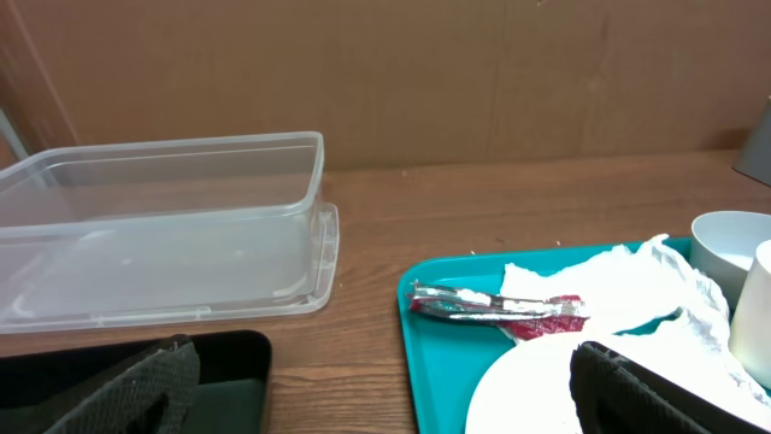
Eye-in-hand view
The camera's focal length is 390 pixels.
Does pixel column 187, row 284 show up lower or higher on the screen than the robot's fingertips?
Higher.
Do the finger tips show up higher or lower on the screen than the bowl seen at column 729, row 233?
Lower.
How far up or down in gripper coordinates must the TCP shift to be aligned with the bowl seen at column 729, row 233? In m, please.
0.10 metres down.
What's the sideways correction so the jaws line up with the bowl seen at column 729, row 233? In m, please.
0.32 metres to the right.
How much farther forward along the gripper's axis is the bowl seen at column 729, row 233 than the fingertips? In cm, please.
25 centimetres.
